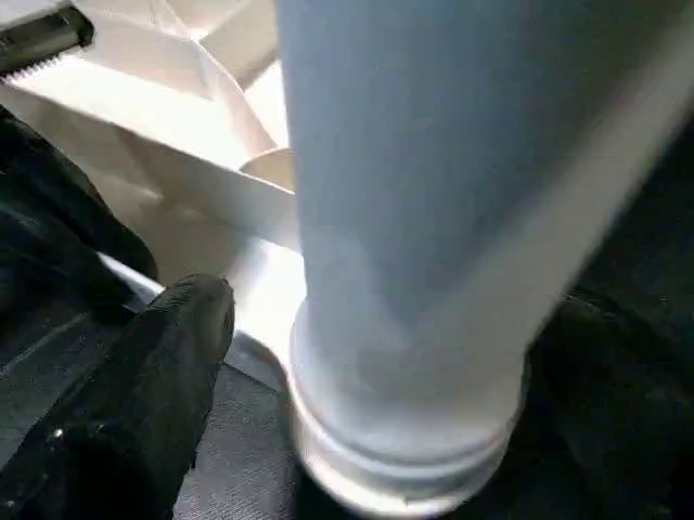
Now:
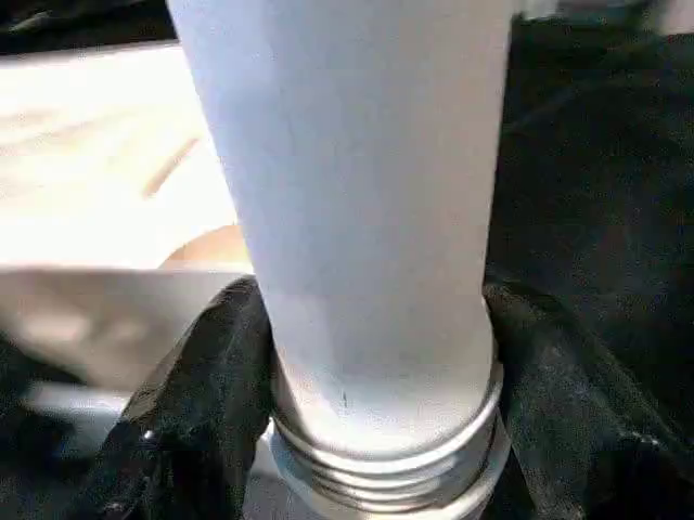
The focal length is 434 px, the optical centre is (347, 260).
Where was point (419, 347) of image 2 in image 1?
[460, 368]
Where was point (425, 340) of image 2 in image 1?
[468, 365]
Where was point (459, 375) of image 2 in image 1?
[486, 394]
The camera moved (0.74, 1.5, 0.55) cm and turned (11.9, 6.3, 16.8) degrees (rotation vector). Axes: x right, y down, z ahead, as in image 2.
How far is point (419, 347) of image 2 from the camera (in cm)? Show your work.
Same point in image 1: (460, 368)
Lens distortion: small
Without the rotation = (460, 368) rotated by (-11.9, -6.3, -16.8) degrees = (457, 431)
Parallax in y = 431 − 347 = 84 px
Pixels from centre = 431 − 260 = 171 px
Depth = (focal length × move down − pixels from centre × move ahead) ÷ parallax = (434 × 1.5 − 171 × 0.55) ÷ 84 = (651 − 94.05) ÷ 84 = 556.95 ÷ 84 = 6.6 cm
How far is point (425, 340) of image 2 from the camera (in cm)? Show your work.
Same point in image 1: (468, 365)
Lens distortion: small
Without the rotation = (468, 365) rotated by (-11.9, -6.3, -16.8) degrees = (464, 426)
Parallax in y = 426 − 340 = 86 px
Pixels from centre = 426 − 260 = 166 px
Depth = (focal length × move down − pixels from centre × move ahead) ÷ parallax = (434 × 1.5 − 166 × 0.55) ÷ 86 = (651 − 91.3) ÷ 86 = 559.7 ÷ 86 = 6.5 cm
